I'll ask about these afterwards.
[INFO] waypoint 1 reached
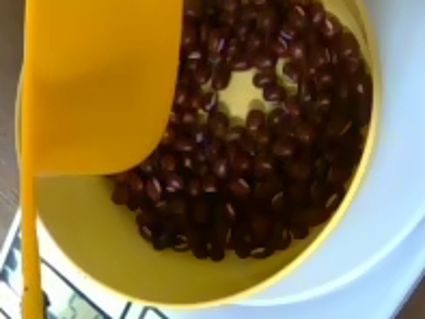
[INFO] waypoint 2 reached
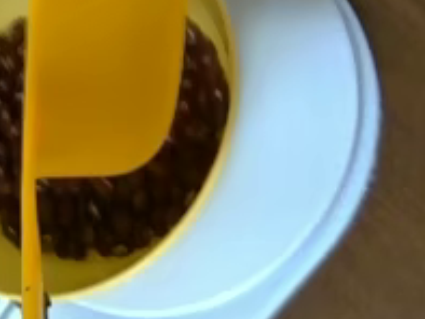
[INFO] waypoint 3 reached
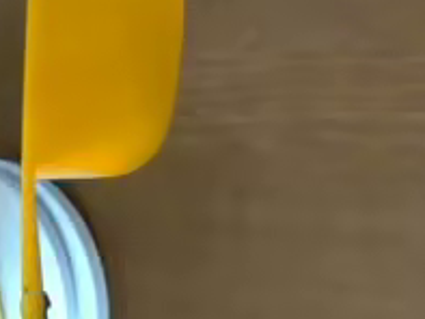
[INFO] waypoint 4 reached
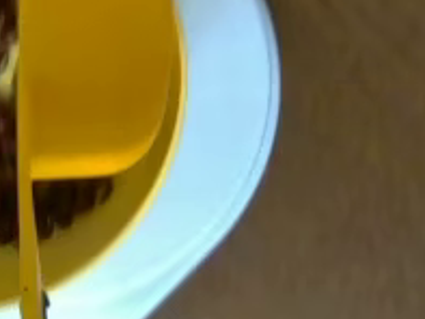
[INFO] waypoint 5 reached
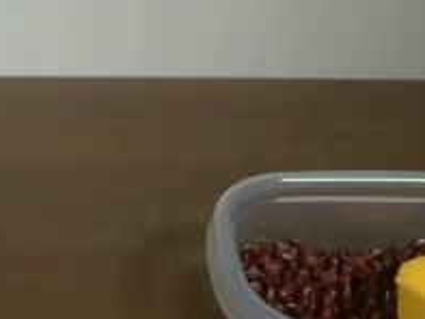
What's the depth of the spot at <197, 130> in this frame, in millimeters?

I'd estimate 544 millimetres.

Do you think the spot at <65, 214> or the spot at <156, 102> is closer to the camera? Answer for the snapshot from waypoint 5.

Should be the spot at <65, 214>.

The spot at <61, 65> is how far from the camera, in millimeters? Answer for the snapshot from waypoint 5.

I'd estimate 610 millimetres.

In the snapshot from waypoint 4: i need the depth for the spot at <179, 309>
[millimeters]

256 millimetres.

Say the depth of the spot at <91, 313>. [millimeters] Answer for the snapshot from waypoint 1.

About 293 millimetres from the camera.

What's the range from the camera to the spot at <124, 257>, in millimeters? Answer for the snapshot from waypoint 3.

Depth: 335 millimetres.

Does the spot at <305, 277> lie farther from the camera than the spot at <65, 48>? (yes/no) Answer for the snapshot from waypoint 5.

No.

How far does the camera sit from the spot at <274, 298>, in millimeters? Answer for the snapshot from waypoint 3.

305 millimetres from the camera.

